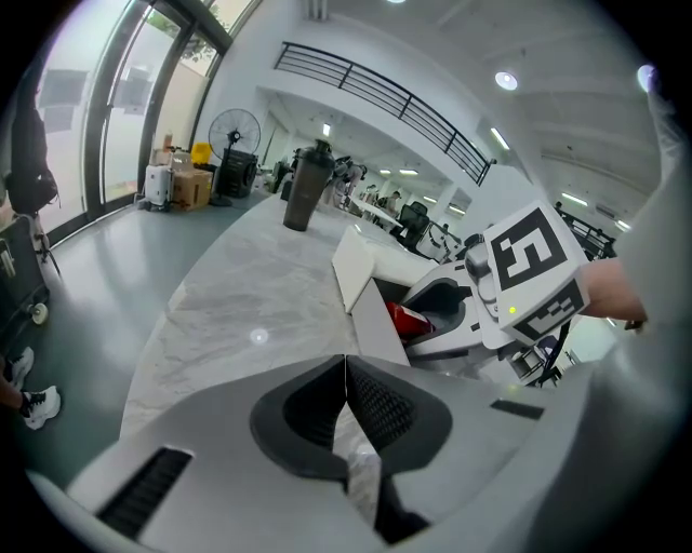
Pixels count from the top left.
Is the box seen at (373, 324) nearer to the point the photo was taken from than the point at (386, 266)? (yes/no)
Yes.
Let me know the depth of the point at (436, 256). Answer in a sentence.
From the viewpoint of this photo, the point at (436, 256) is 392.6 cm away.
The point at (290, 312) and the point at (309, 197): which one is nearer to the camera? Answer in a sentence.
Out of the point at (290, 312) and the point at (309, 197), closest to the camera is the point at (290, 312).
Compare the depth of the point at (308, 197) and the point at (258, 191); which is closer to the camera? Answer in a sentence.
Weighing the point at (308, 197) against the point at (258, 191) for camera distance, the nearer is the point at (308, 197).
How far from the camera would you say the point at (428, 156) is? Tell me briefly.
The scene depth at the point at (428, 156) is 315.0 cm.
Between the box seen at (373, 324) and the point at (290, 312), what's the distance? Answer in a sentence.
The box seen at (373, 324) and the point at (290, 312) are 9.6 cm apart.
